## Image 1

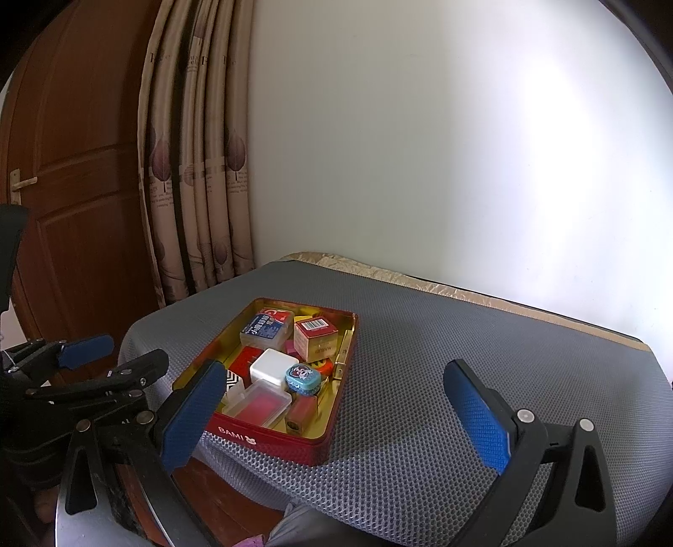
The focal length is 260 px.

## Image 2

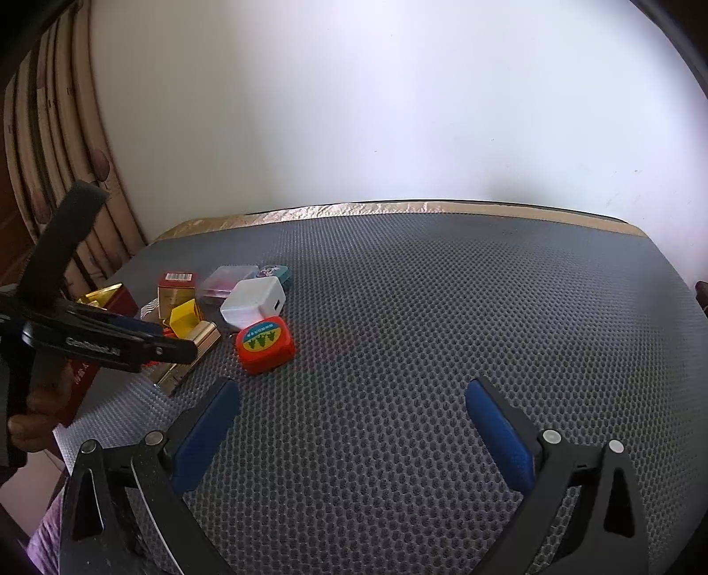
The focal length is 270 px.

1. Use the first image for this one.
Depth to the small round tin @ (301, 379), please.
30.0 centimetres
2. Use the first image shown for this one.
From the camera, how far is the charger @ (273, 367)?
31.7 centimetres
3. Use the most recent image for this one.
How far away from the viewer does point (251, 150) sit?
48.3 centimetres
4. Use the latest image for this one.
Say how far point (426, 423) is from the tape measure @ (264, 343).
13.0 centimetres
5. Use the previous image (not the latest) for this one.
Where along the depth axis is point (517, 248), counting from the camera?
51.9 centimetres
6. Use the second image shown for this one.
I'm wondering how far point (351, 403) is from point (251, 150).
54.1 centimetres
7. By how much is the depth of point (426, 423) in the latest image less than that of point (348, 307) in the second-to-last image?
36.8 centimetres
